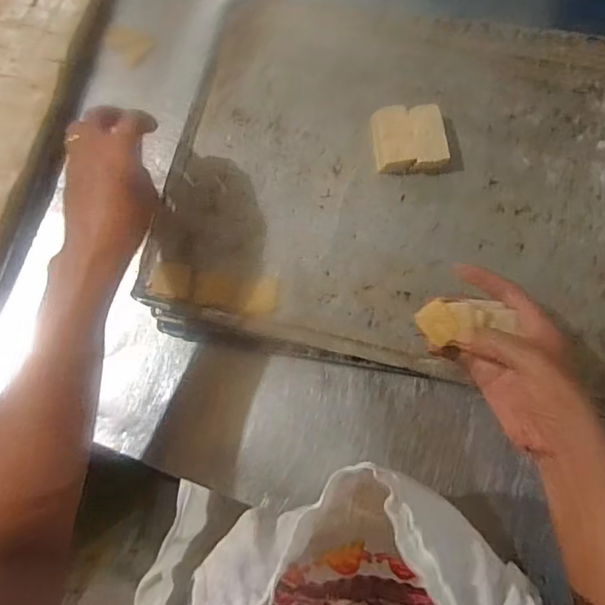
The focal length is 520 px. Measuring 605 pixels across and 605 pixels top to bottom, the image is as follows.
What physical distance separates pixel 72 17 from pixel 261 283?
14.06 inches

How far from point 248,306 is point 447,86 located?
0.283 m

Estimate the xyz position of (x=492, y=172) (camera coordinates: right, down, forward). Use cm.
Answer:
(17.7, -12.1, 47.6)

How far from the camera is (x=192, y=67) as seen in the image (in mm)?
555

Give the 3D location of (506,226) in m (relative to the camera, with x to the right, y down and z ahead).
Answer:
(0.186, -0.070, 0.469)

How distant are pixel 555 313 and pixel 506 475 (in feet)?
0.469

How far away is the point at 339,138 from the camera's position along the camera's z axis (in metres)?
0.489

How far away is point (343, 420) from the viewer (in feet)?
1.571

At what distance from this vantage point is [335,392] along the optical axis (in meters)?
0.481

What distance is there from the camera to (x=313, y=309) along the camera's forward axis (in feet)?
1.518

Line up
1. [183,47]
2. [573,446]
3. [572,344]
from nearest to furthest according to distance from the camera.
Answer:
[573,446]
[572,344]
[183,47]

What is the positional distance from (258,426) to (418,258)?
0.208 metres

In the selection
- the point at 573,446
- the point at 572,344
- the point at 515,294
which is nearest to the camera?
the point at 573,446

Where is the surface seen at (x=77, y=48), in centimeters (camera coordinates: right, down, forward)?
(-23.5, -26.5, 52.9)

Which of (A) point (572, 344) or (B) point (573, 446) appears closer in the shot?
(B) point (573, 446)

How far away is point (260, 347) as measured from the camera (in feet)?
1.547

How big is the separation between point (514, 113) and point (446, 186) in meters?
0.098

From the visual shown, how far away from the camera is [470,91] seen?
48.4 cm

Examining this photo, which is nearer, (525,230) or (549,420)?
(549,420)

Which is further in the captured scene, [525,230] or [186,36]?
[186,36]

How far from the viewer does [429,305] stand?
400mm

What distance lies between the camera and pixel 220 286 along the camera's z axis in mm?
475

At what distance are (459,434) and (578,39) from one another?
39.3cm
